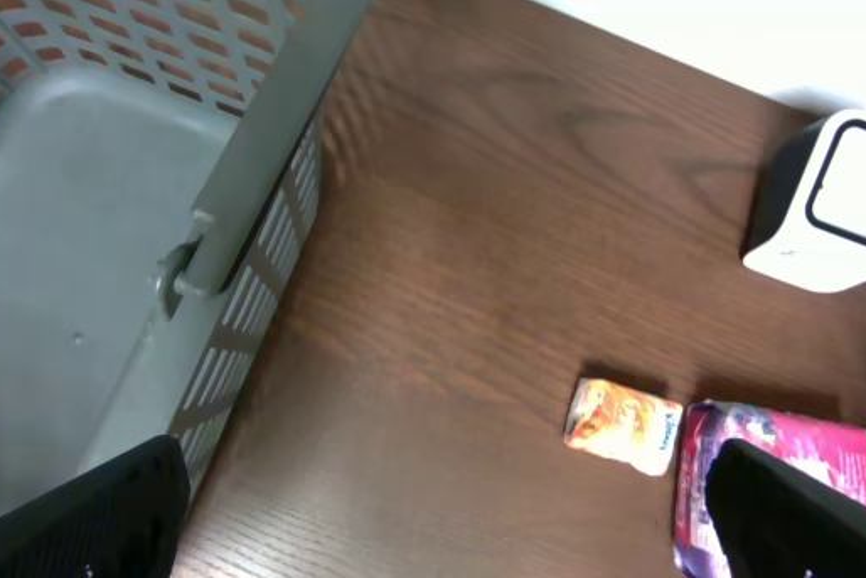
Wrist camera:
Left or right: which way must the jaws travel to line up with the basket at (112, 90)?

left

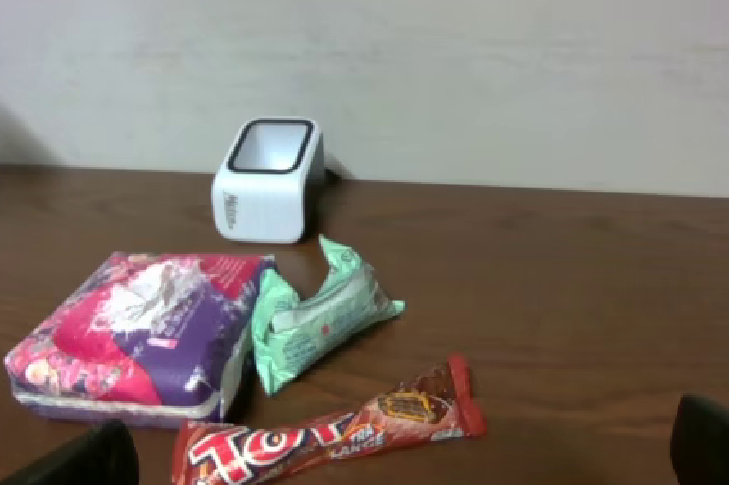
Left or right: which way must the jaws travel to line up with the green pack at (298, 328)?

left

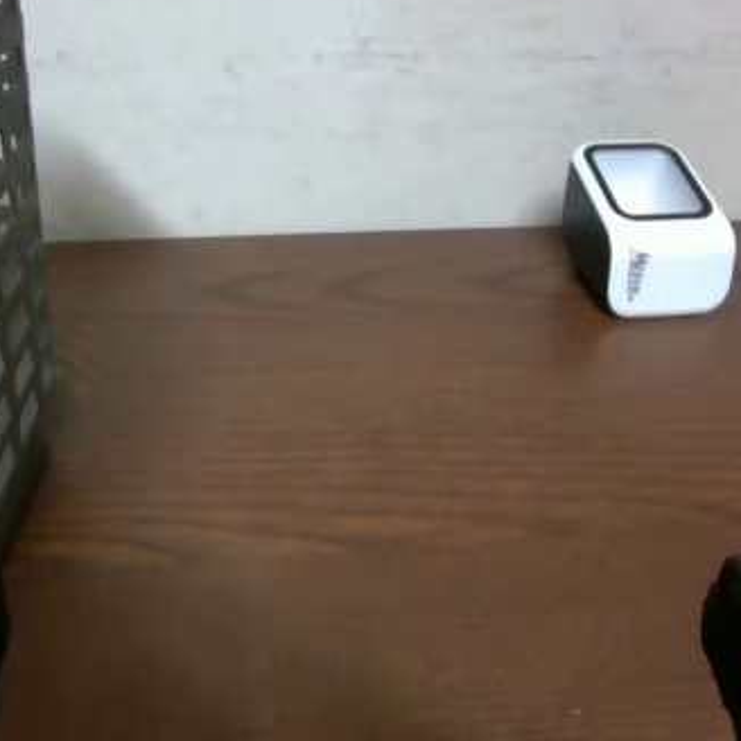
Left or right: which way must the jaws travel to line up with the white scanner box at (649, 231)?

right

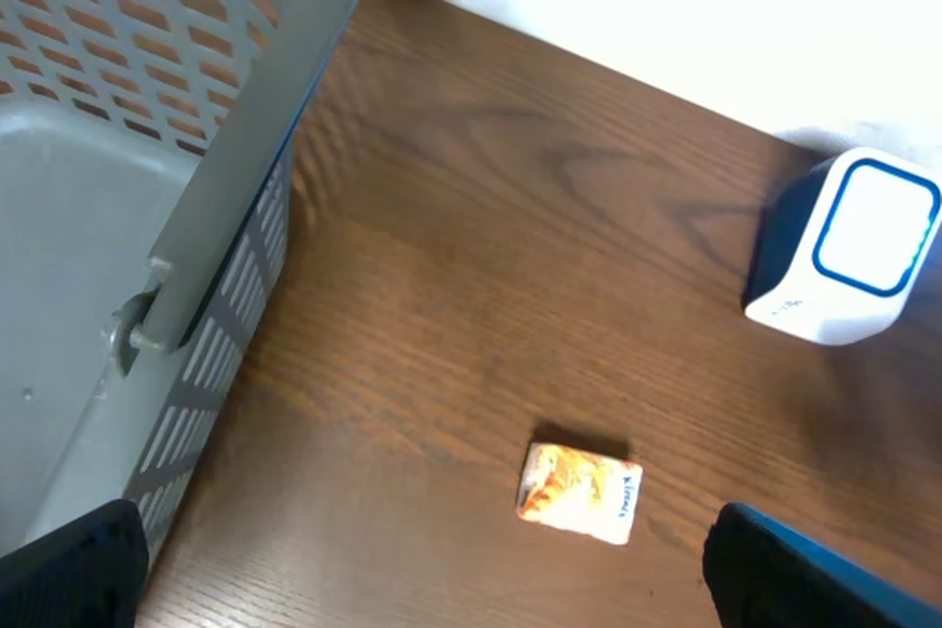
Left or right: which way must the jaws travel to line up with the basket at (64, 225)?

left

